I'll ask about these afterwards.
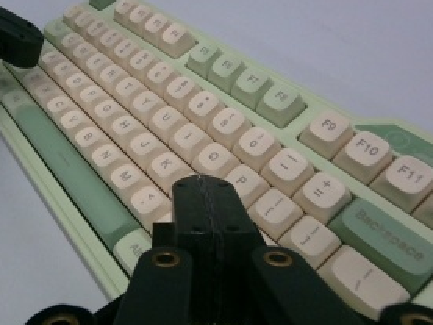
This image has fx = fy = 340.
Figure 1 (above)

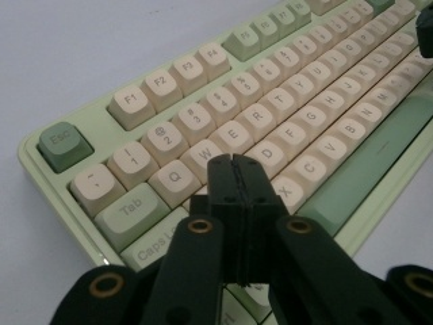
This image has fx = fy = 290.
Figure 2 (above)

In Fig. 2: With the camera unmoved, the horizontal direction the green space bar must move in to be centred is left.
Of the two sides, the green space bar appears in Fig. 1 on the left.
